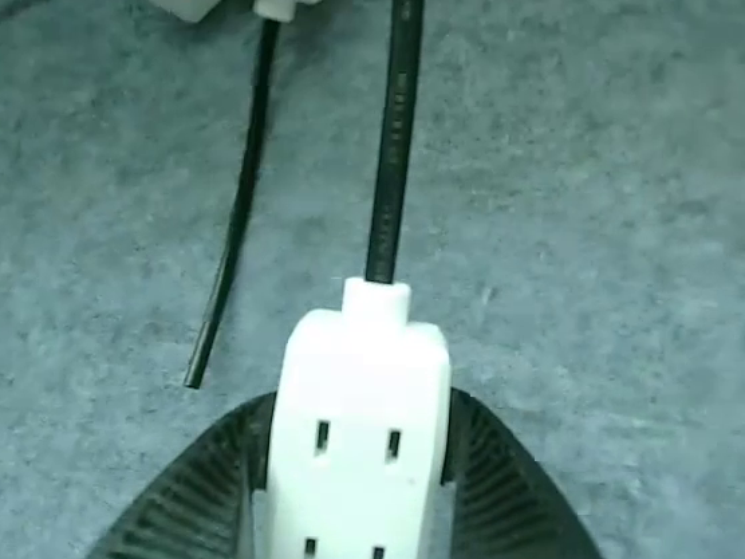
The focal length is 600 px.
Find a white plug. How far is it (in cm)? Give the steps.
Location: (361, 410)
Endpoints: (273, 427), (444, 450)
Size in the image = √((444 − 273)² + (450 − 427)²) = 173 px
True size ≈ 3.3 cm
Depth = focal length × true size / size in the image = 600 × 3.3 / 173 = 11.4 cm
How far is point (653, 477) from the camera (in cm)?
18.1
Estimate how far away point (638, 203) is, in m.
0.188
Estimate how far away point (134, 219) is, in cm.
24.6
